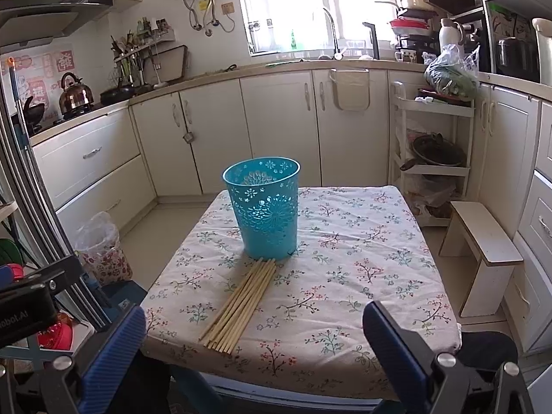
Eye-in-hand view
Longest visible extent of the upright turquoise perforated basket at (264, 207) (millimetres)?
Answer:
I'd put the upright turquoise perforated basket at (264, 207) at 194 millimetres.
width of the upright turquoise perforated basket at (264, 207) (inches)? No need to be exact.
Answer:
The upright turquoise perforated basket at (264, 207): about 4 inches.
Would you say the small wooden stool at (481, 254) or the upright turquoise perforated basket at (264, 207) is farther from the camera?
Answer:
The small wooden stool, by depth.
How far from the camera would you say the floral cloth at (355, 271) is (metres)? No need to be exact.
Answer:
0.42 metres from the camera.
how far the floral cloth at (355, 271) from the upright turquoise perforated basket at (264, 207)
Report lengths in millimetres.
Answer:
Best guess: 185 millimetres.
